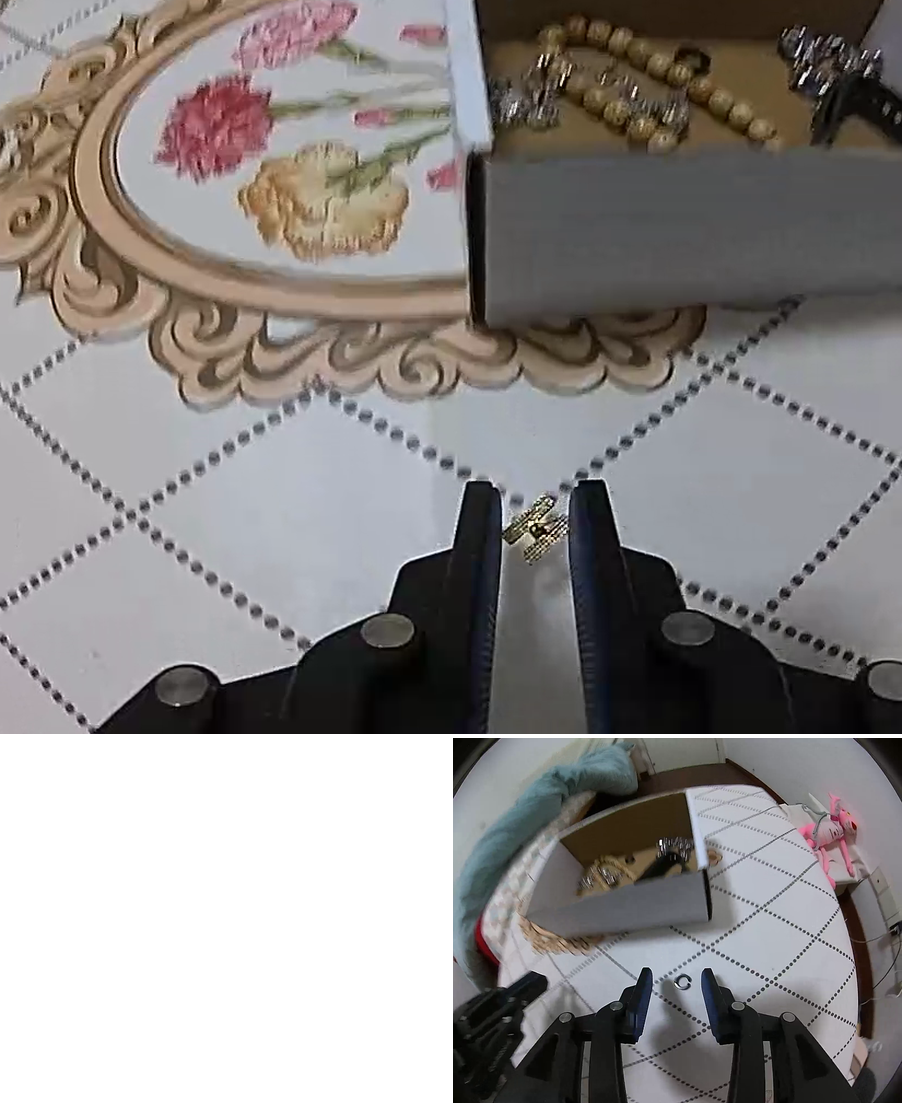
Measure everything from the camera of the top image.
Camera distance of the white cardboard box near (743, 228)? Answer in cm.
~14.0 cm.
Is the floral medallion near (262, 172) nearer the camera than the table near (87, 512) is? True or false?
False.
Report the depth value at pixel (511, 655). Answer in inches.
~5.8 in.
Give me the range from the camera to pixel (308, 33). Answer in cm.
~22.9 cm.
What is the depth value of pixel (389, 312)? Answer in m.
~0.182 m.
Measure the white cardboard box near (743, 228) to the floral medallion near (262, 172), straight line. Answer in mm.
~145 mm.
